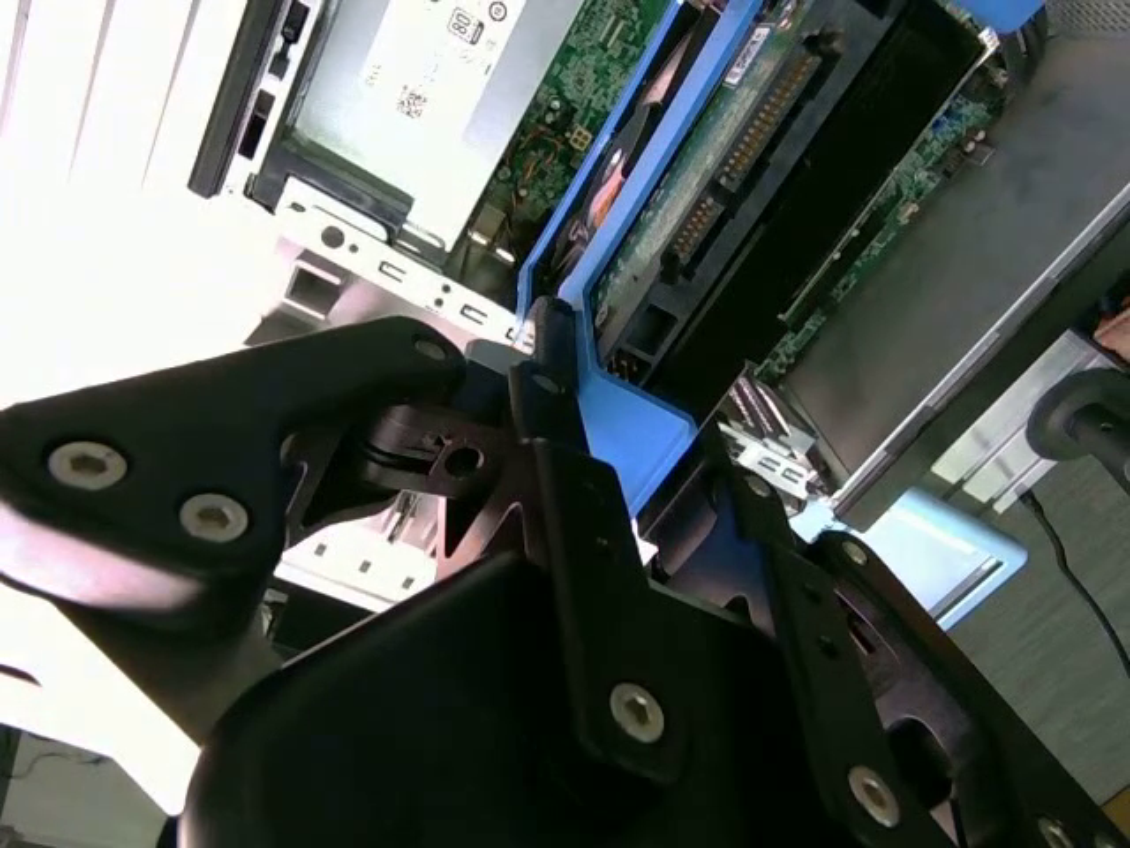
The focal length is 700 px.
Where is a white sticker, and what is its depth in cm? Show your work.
Position in the image: (436, 48)
Endpoints: (380, 28), (491, 72)
Size in pixels = sqrt((491 - 380)^2 + (72 - 28)^2) = 119 px
True size ≈ 4.3 cm
Depth = focal length * true size / size in pixels = 700 * 4.3 / 119 = 25.3 cm
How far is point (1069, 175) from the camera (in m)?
0.341
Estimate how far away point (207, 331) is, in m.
0.482
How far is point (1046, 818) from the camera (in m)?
0.081
